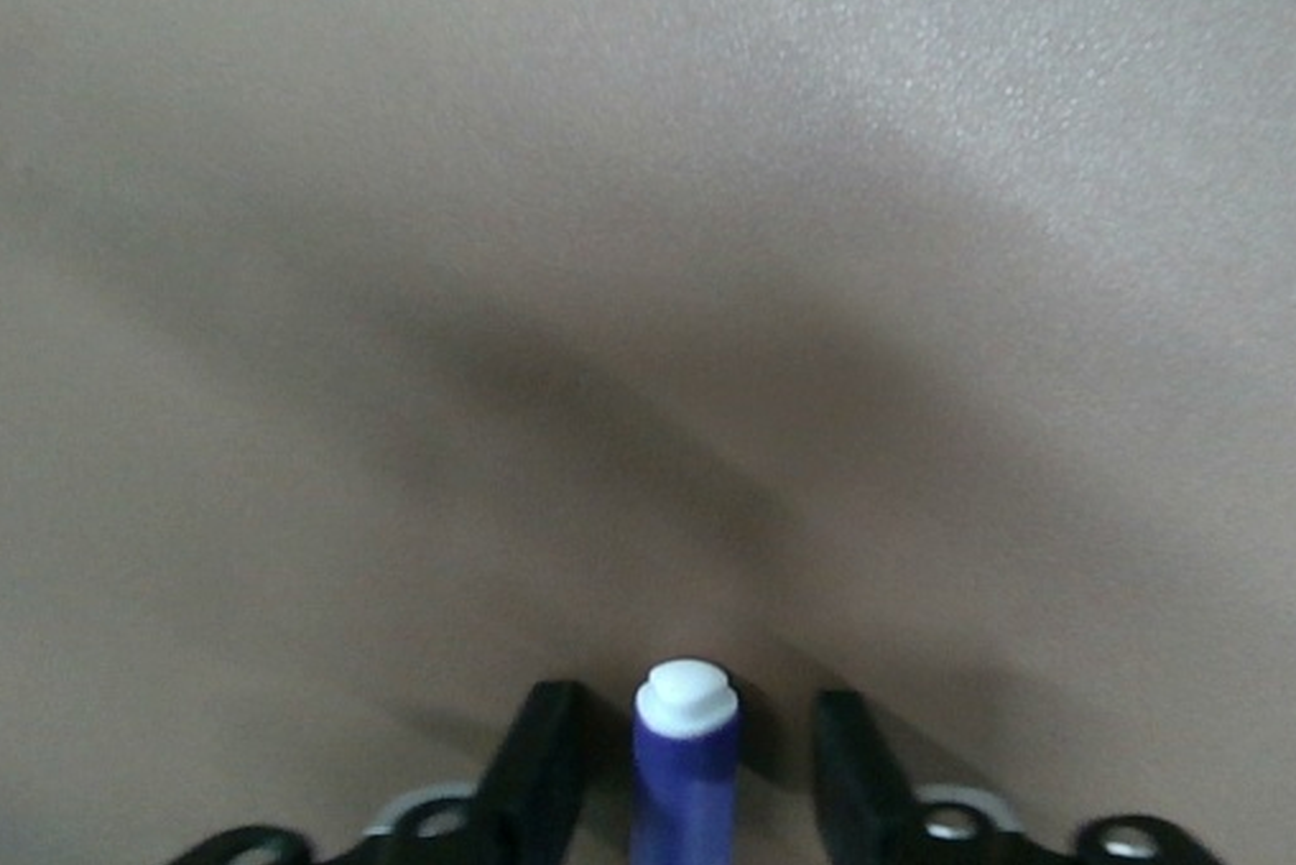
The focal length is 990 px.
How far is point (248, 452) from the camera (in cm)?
14.7
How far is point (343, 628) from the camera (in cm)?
15.2
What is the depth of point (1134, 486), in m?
0.142
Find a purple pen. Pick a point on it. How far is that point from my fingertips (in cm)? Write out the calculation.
Where the fingertips would meet: pixel (698, 739), depth ≈ 16.4 cm
Purple pen: pixel (687, 710), depth ≈ 14.3 cm
Forward = object depth - fingertip depth = 14.3 - 16.4 = -2.1 cm
Right of the fingertips ≈ 0.0 cm
Down from the fingertips ≈ -1.2 cm
Straight-line distance = √(forward² + right² + down²) = √((-2.1)² + 0.0² + (-1.2)²) = 2.4 cm
